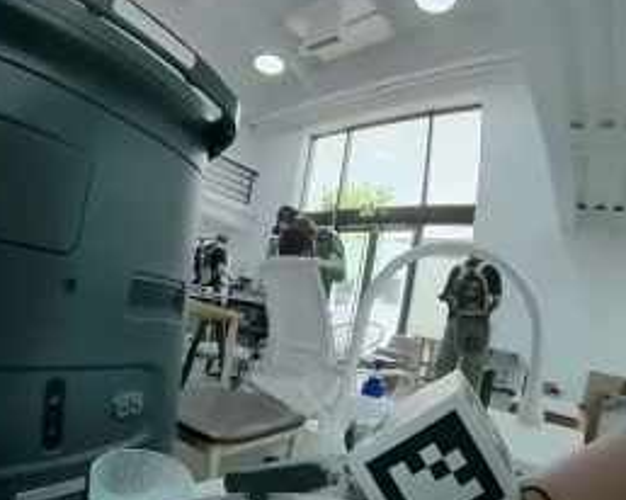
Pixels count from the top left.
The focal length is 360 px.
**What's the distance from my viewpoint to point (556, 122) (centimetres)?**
Around 250.2 cm

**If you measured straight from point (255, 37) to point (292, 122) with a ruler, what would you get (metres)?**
Around 1.718 m

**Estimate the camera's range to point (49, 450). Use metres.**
Around 0.311 m

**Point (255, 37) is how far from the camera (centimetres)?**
Around 560.7 cm

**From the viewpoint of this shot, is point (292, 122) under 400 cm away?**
No

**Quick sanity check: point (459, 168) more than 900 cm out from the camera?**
No

